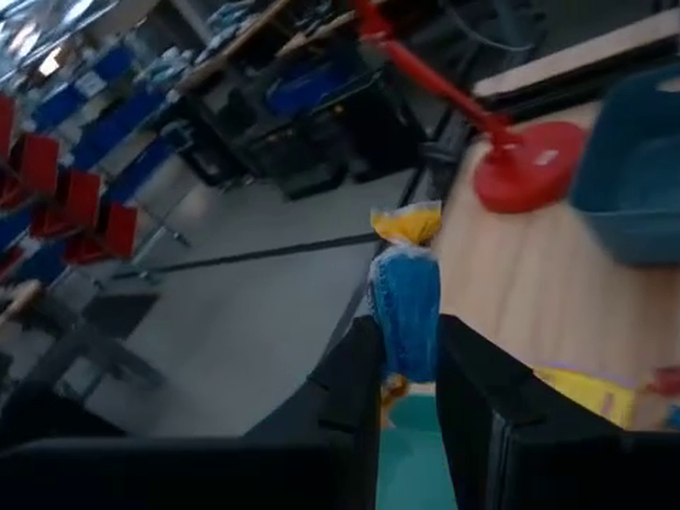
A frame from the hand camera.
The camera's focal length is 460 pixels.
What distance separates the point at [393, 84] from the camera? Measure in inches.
95.7 in
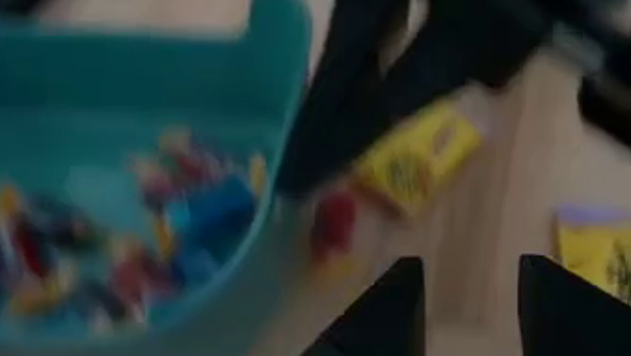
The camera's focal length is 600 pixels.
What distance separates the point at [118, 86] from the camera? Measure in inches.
11.7 in
